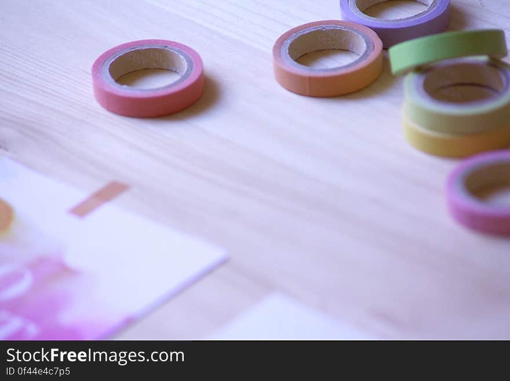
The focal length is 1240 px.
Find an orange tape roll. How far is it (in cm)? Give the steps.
Position in the image: (325, 42)
Edge pixels: (273, 62), (382, 53)
Apparent span = √((382 − 273)² + (62 − 53)²) = 109 px
True span ≈ 4.0 cm
Depth = focal length × true span ÷ apparent span = 1240 × 4.0 ÷ 109 = 45.5 cm
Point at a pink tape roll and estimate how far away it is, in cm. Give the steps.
Position in the image: (148, 60)
Edge pixels: (92, 82), (202, 74)
Apparent span = √((202 − 92)² + (82 − 74)²) = 110 px
True span ≈ 4.0 cm
Depth = focal length × true span ÷ apparent span = 1240 × 4.0 ÷ 110 = 45.1 cm
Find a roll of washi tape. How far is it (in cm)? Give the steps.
Position in the image: (447, 49)
Edge pixels: (390, 58), (505, 39)
Apparent span = √((505 − 390)² + (58 − 39)²) = 117 px
True span ≈ 3.9 cm
Depth = focal length × true span ÷ apparent span = 1240 × 3.9 ÷ 117 = 41.3 cm
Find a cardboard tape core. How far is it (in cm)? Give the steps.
Position in the image: (148, 62)
Edge pixels: (104, 66), (190, 60)
Apparent span = √((190 − 104)² + (66 − 60)²) = 86 px
True span ≈ 3.2 cm
Depth = focal length × true span ÷ apparent span = 1240 × 3.2 ÷ 86 = 46.1 cm
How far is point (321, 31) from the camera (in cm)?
46.3
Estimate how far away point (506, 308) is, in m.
0.362
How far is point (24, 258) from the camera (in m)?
0.387
